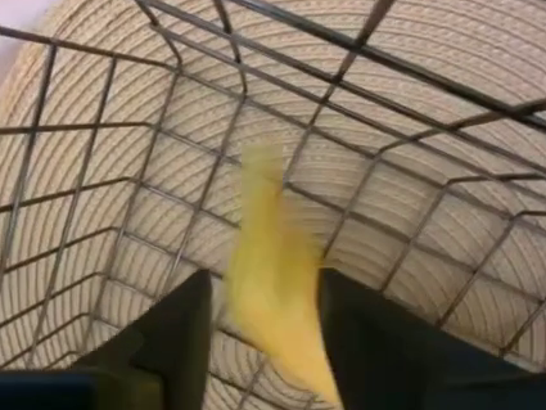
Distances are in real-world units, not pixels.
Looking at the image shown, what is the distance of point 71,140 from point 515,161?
183mm

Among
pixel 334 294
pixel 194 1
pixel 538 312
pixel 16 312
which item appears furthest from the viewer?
pixel 16 312

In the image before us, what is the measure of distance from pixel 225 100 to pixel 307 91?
1.32 inches

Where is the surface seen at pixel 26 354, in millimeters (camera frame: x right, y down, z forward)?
(-133, 81, 208)

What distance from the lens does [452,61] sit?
15.9cm

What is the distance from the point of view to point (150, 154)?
17.8 centimetres

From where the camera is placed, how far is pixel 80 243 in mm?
193

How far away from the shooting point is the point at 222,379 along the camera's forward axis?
0.206 metres

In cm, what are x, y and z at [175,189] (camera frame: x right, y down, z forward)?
(-4.4, -0.7, 18.1)

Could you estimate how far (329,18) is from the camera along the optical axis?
15.9 centimetres

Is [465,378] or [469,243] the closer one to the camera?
[465,378]

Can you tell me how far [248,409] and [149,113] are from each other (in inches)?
6.04

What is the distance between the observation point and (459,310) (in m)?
0.184

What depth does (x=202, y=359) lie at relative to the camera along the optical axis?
0.280ft

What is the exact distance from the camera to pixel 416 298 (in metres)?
0.184

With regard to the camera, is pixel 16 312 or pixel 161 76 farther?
pixel 16 312

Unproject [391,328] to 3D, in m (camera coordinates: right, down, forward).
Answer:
(0.020, 0.021, 0.073)

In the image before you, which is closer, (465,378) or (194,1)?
(465,378)

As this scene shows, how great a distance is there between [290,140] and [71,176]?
103 mm

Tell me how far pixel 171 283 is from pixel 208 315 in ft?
0.353

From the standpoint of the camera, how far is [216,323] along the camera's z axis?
0.646ft

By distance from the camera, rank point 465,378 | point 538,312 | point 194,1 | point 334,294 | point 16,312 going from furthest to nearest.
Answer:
point 16,312 → point 538,312 → point 194,1 → point 334,294 → point 465,378

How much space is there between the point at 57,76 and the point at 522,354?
0.234 meters
